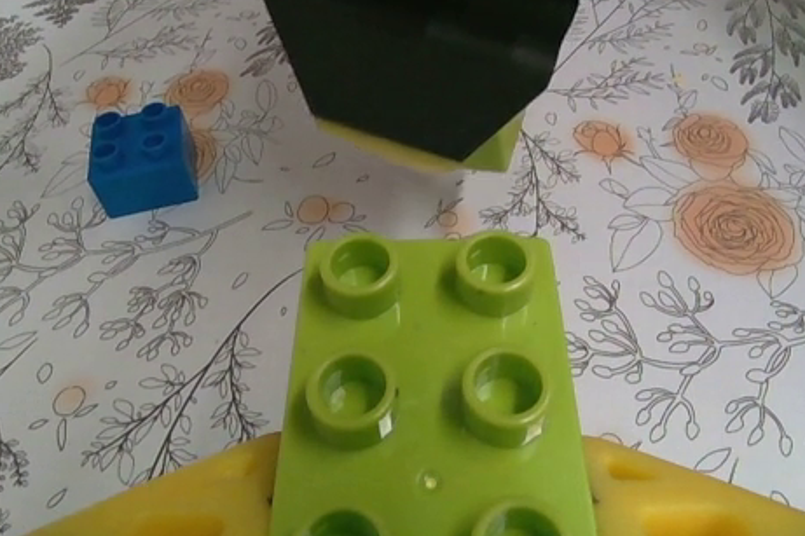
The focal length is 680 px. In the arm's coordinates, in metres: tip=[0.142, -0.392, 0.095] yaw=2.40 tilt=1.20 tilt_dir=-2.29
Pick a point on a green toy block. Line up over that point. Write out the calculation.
Green toy block: pixel (414, 327)
Spot straight below the gripper: (432, 471)
Gap right in the image ≈ 0.000 m
Gap up in the image ≈ 0.006 m
Image right, in the arm's axes = (cos(yaw), sin(yaw)) = (cos(2.40), sin(2.40)) = (-0.737, 0.675)
Image up, in the arm's axes = (-sin(yaw), cos(yaw)) = (-0.675, -0.737)
Move = gap right × image right + gap up × image up = 0.000 × (-0.737, 0.675) + 0.006 × (-0.675, -0.737) = (-0.004, -0.004) m
New position = tip + move = (0.142, -0.392) + (-0.004, -0.004) = (0.138, -0.396) m
Length of the move = √((-0.004)² + (-0.004)²) = 0.006 m
Lined up already (within 0.02 m)? 0.006 < 0.02, so yes
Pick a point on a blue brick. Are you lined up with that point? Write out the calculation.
Blue brick: pixel (144, 158)
Spot straight below the gripper: (432, 471)
Gap right in the image ≈ -0.100 m
Gap up in the image ≈ 0.132 m
Image right, in the arm's axes = (cos(yaw), sin(yaw)) = (cos(2.40), sin(2.40)) = (-0.737, 0.675)
Image up, in the arm's axes = (-sin(yaw), cos(yaw)) = (-0.675, -0.737)
Move = gap right × image right + gap up × image up = -0.100 × (-0.737, 0.675) + 0.132 × (-0.675, -0.737) = (-0.015, -0.165) m
New position = tip + move = (0.142, -0.392) + (-0.015, -0.165) = (0.127, -0.557) m
Length of the move = √((-0.015)² + (-0.165)²) = 0.166 m
Lined up (within 0.02 m)? 0.166 ≥ 0.02, so no
